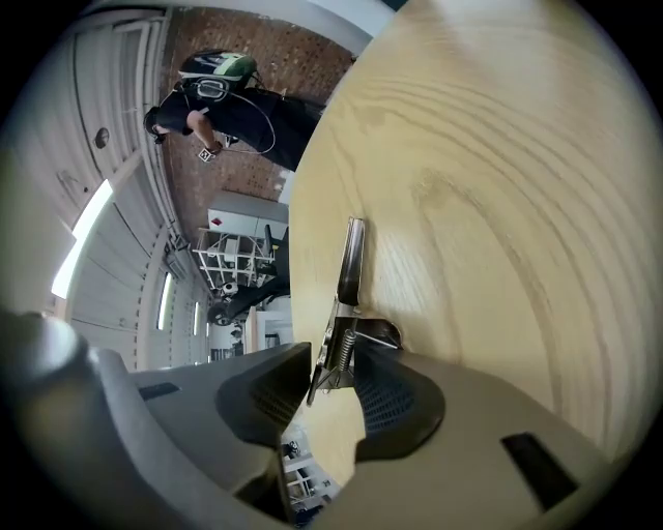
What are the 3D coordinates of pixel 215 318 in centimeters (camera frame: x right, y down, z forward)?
(-86.9, 39.9, 97.0)

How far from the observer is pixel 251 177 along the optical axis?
7.866ft

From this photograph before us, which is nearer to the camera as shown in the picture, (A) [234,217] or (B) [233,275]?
(A) [234,217]

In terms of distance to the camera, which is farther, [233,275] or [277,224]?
[233,275]

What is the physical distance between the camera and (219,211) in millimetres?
2214

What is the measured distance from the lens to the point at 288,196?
115.41 inches

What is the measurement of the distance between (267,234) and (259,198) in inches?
84.93

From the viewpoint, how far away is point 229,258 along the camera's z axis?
3454 millimetres

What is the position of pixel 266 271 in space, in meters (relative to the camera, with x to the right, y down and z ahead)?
(-0.732, 0.080, 1.643)

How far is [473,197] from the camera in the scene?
2.36 inches

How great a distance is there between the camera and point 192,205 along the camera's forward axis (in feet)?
8.100

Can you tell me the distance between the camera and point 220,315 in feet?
3.217

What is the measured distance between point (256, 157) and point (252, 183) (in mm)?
521

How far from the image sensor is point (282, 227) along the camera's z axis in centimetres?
286.2

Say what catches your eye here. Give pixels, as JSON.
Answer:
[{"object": "table", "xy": [497, 207]}]

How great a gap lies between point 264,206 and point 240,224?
55.9 cm

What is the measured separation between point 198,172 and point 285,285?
2.739 meters

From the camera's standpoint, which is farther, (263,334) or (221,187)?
(221,187)
